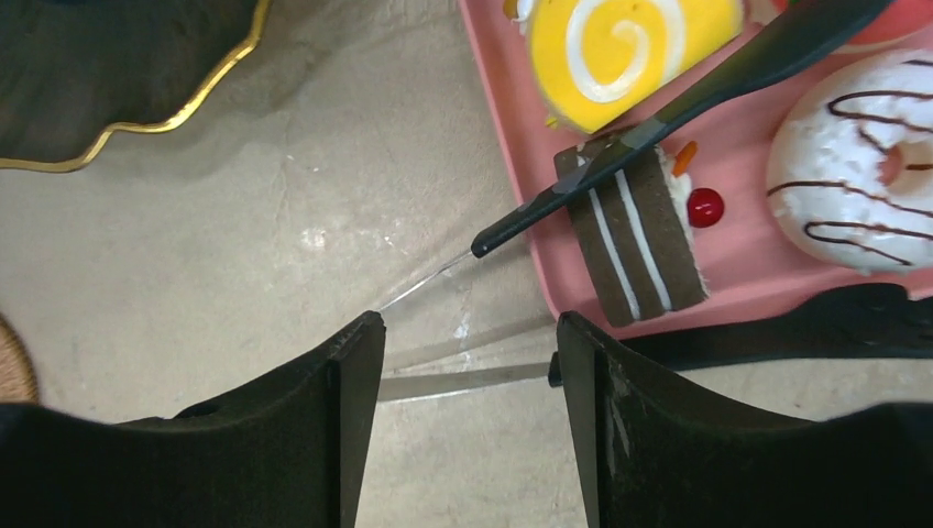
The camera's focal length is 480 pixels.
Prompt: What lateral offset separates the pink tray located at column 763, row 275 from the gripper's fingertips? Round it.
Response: Right: 11 cm.

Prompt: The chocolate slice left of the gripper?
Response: No.

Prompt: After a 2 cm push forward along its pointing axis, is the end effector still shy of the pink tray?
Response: Yes.

